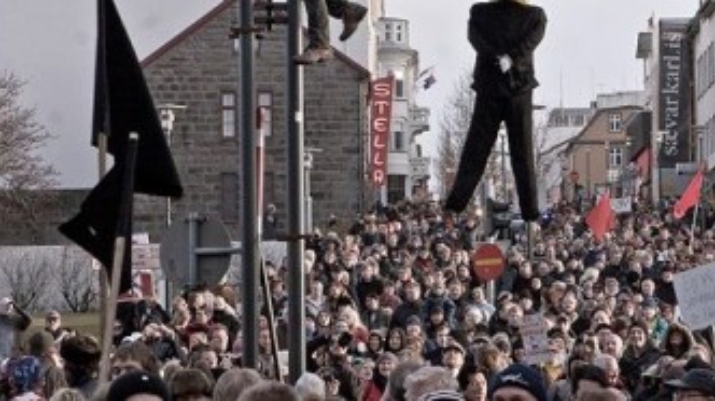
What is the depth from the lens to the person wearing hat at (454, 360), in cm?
1572.7
